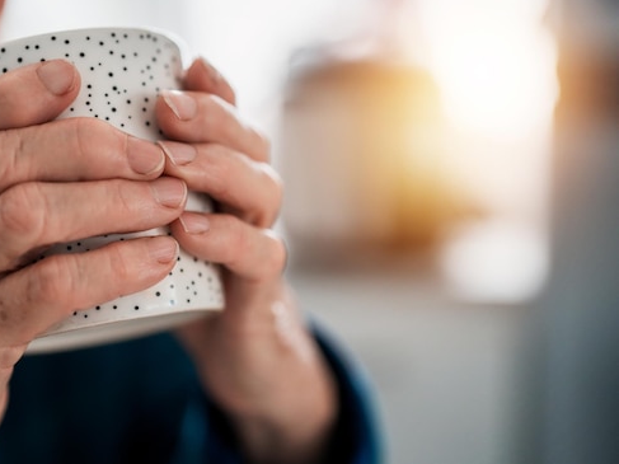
Say the depth of the white ceramic mug seen at (x=131, y=109).
13.4 inches
What is the depth value of the surface at (x=116, y=298)?
13.0 inches
Distance of the surface at (x=281, y=356) from the lens?
19.6 inches
Could you estimate how far the surface at (x=204, y=143) is from the camera?
14.5 inches
Distance of the surface at (x=192, y=280) from the lens?
13.8 inches
